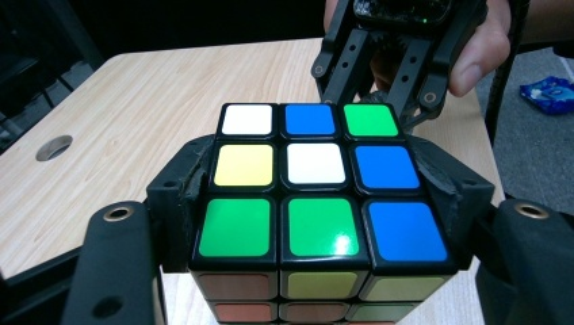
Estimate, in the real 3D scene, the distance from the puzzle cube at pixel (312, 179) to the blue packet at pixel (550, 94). The distance is about 167.0 cm.
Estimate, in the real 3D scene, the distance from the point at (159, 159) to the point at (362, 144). The distance is about 29.8 cm.
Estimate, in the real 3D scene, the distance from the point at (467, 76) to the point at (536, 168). The distance is about 124.0 cm.
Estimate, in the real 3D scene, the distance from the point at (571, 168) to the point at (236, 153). The distance is about 140.9 cm.
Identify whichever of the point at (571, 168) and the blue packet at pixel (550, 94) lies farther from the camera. The blue packet at pixel (550, 94) lies farther out.
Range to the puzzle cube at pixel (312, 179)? The depth is 8.2 cm.
